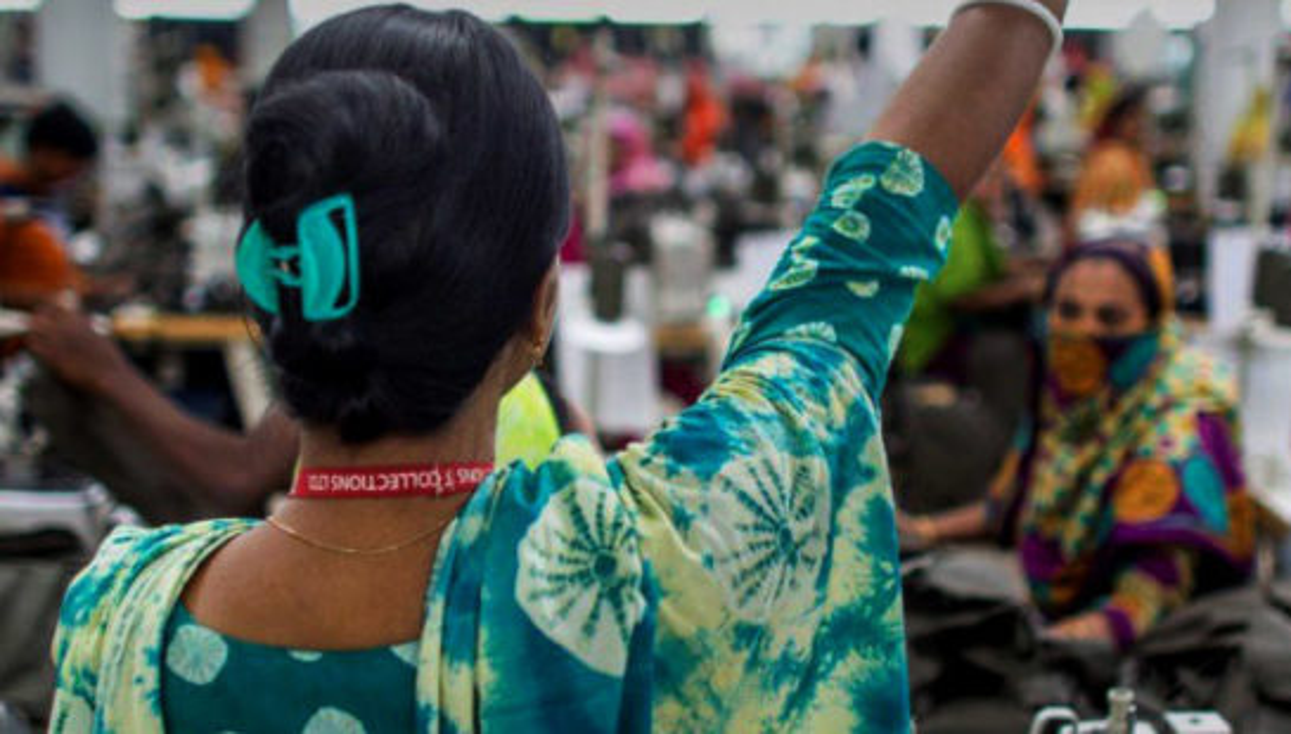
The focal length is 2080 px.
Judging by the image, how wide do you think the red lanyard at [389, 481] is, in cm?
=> 1.6 centimetres
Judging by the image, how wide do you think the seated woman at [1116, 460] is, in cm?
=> 46.6 centimetres
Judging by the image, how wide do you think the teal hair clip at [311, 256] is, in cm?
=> 6.8 centimetres
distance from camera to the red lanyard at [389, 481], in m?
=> 1.196 metres
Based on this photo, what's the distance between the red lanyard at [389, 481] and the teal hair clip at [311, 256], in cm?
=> 14.1 centimetres
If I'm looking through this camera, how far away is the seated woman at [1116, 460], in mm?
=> 2836 millimetres
